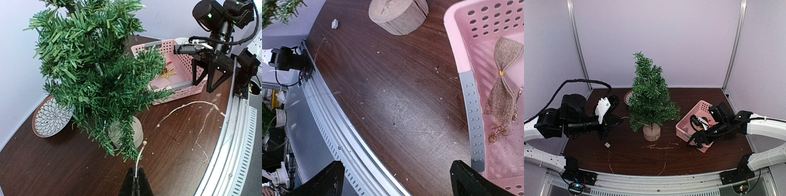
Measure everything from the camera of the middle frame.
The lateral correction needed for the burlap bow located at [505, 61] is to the right.
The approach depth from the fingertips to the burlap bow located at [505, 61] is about 76 mm.
